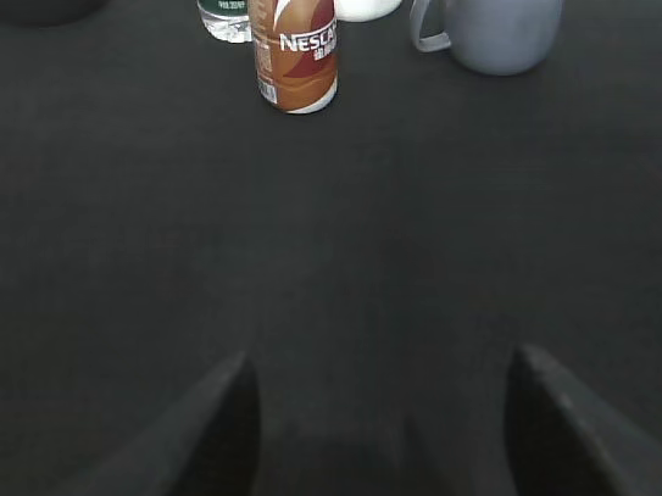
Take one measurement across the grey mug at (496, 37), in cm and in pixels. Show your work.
Physical size ≈ 9.8 cm
Edge pixels: (411, 37), (555, 37)
Size in the image = 555 − 411 = 144 px
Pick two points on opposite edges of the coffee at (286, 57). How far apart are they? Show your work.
Physical size ≈ 4.7 cm
Edge pixels: (255, 57), (335, 57)
Size in the image = 335 − 255 = 80 px
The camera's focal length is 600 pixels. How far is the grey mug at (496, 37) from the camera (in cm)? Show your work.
Distance from the camera = focal length × physical size ÷ size in the image = 600 × 9.8 ÷ 144 = 40.8 cm
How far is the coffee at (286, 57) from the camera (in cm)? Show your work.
Distance from the camera = focal length × physical size ÷ size in the image = 600 × 4.7 ÷ 80 = 35.2 cm
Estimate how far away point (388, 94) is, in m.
0.40
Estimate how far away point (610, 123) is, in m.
0.38
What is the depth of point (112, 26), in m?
0.44
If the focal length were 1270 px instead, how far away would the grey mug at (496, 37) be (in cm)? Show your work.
Distance from the camera = focal length × physical size ÷ size in the image = 1270 × 9.8 ÷ 144 = 86.4 cm
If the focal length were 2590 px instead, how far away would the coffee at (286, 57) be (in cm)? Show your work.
Distance from the camera = focal length × physical size ÷ size in the image = 2590 × 4.7 ÷ 80 = 152.2 cm
